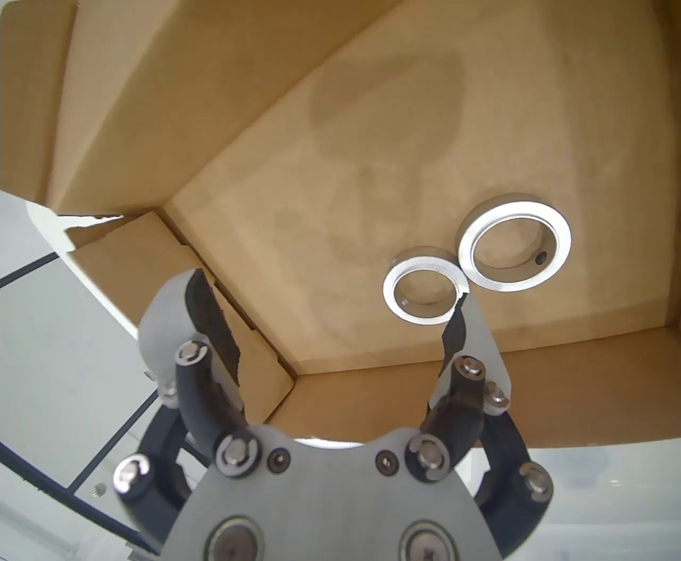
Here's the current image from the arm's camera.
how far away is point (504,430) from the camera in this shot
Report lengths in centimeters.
Around 7.3 centimeters
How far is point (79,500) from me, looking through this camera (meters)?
Around 0.415 meters
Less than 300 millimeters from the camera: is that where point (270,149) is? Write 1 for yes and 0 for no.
1
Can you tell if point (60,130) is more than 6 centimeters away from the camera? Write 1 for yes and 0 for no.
1
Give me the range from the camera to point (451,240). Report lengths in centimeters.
Around 14.2 centimeters
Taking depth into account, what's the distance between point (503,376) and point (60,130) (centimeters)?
Around 25.7 centimeters
